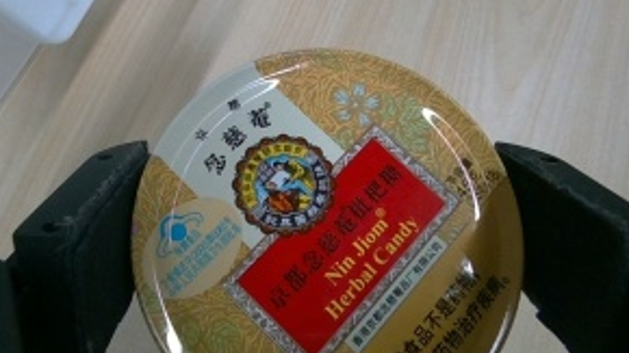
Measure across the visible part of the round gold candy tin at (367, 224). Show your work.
True size: about 6.6 cm
Opposite edges: (135, 224), (519, 224)
Apparent size = 519 - 135 = 384 px
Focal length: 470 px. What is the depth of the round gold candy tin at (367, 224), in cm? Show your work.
Distance from the camera = focal length * true size / apparent size = 470 * 6.6 / 384 = 8.1 cm
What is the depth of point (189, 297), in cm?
7.6
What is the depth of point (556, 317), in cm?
7.8
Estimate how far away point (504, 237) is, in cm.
8.0
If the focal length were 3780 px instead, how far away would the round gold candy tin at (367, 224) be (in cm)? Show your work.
Distance from the camera = focal length * true size / apparent size = 3780 * 6.6 / 384 = 65.0 cm
